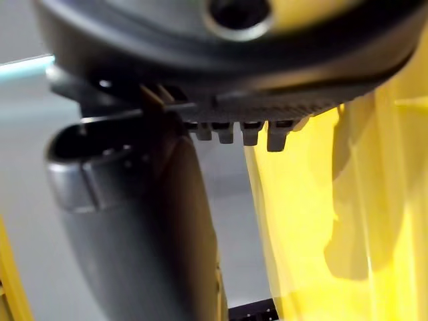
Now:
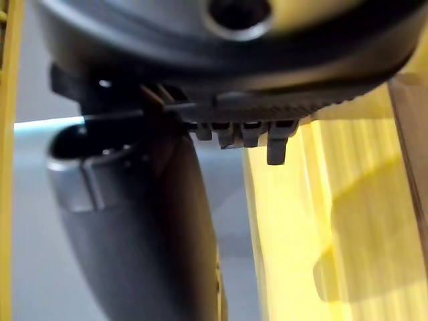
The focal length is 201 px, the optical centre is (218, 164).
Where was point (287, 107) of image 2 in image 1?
on the gripper
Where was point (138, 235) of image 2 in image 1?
on the gripper
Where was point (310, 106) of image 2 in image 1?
on the gripper
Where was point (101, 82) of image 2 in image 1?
on the gripper
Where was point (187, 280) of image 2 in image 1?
on the gripper
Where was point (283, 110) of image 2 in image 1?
on the gripper
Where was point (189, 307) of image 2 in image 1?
on the gripper
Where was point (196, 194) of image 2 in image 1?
on the gripper
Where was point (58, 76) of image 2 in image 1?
on the gripper
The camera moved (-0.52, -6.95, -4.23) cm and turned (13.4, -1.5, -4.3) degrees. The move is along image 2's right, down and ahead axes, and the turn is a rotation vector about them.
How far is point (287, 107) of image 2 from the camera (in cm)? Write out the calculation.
In image 1: it moves with the camera, so can't triangulate
Estimated depth ≈ 6.6 cm
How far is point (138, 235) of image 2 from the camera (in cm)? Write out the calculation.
In image 1: it moves with the camera, so can't triangulate
Estimated depth ≈ 5.1 cm
